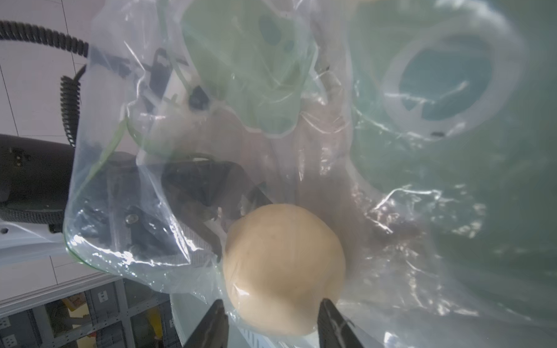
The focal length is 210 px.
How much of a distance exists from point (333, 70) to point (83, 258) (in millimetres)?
192

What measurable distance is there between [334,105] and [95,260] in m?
0.177

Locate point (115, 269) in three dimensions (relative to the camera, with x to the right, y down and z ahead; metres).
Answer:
(-0.109, 0.059, 0.132)

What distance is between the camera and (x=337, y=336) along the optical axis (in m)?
0.065

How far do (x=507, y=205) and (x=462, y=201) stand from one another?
0.012 metres

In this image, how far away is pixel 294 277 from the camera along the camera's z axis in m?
0.105

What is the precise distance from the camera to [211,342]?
6.4 cm

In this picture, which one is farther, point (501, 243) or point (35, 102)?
point (35, 102)

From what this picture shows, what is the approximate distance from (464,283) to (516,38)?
86 millimetres

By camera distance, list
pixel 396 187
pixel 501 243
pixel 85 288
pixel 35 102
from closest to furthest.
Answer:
pixel 501 243 → pixel 396 187 → pixel 35 102 → pixel 85 288

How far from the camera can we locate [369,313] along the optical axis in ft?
0.411

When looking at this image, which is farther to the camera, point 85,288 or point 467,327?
point 85,288

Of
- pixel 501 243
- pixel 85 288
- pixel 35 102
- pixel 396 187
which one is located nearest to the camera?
pixel 501 243

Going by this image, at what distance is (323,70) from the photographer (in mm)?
120

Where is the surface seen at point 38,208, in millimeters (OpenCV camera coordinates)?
(-201, 27, 166)

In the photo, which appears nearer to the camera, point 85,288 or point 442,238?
point 442,238

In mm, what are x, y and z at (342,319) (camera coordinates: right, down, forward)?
(23, 50, 74)

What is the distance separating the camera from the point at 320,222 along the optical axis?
124 millimetres

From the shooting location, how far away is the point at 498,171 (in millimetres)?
78

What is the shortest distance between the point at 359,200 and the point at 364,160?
23mm

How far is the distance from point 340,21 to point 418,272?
0.123m

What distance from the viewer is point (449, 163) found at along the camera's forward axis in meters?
0.088

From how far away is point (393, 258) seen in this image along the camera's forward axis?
0.112 metres
